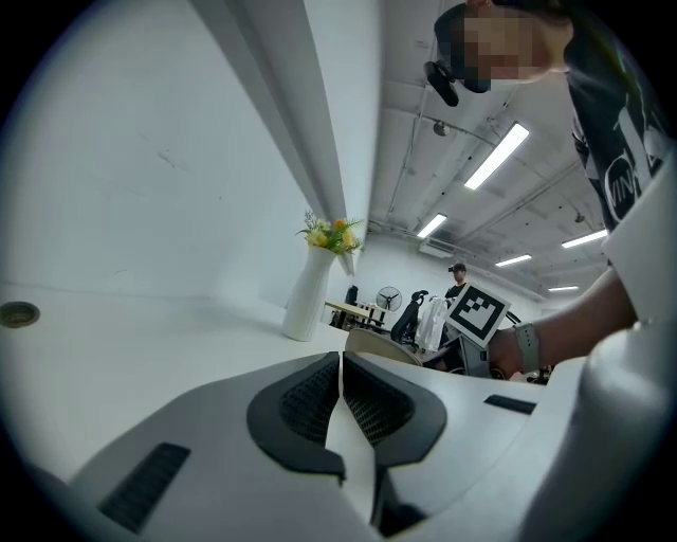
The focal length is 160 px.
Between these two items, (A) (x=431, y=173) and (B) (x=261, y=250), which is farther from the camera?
(A) (x=431, y=173)

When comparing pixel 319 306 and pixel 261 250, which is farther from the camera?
pixel 261 250

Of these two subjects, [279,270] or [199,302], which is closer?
[199,302]

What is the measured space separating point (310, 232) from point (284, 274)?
540 mm

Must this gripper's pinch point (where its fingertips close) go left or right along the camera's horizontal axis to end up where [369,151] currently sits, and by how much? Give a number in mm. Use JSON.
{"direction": "right", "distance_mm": 314}

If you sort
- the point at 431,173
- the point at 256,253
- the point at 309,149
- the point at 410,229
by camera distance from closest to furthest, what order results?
the point at 256,253
the point at 309,149
the point at 431,173
the point at 410,229

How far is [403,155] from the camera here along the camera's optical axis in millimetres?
2283

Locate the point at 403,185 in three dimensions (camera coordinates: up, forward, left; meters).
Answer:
(1.884, 3.184, -1.417)

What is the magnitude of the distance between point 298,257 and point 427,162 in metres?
2.982

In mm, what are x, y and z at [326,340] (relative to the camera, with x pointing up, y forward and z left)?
(-210, 452, 41)

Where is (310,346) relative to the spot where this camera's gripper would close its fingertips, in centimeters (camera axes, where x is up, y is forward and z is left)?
(-13.8, 26.2, 8.2)

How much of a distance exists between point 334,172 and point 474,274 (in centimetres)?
646.2

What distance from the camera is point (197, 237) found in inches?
12.93

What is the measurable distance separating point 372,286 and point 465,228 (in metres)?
3.314

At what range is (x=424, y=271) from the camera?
5.008 meters

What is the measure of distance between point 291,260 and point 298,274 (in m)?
0.188

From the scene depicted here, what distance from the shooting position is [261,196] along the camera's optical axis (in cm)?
53.0

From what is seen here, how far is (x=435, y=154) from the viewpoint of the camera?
7.007ft

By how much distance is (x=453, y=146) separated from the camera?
1838 millimetres

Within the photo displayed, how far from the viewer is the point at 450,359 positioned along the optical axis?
169 millimetres

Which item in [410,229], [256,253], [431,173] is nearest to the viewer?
[256,253]

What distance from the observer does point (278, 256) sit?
777 mm

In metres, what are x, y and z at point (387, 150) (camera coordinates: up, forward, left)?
(2.052, 2.309, -0.819)

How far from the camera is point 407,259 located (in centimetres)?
506.8

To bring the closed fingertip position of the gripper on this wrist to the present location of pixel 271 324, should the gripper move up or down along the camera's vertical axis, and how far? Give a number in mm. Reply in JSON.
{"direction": "down", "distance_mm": 104}

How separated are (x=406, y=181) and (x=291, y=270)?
3.320m

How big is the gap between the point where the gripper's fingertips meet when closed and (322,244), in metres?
0.316
